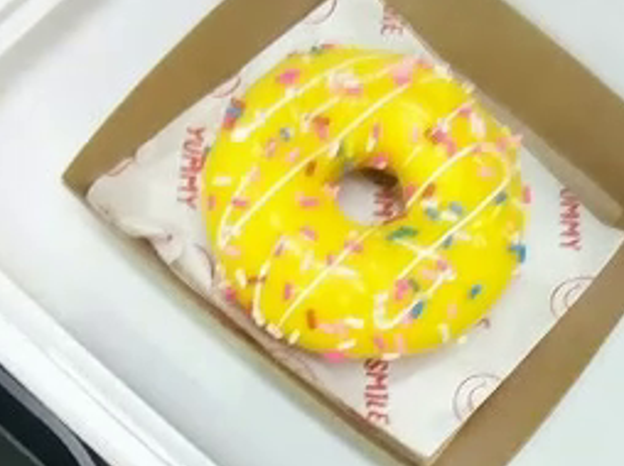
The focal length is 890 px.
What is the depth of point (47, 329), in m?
0.233
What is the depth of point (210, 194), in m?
0.233
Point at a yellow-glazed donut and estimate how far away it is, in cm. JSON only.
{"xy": [340, 288], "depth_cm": 22.5}
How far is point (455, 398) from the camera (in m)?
0.260
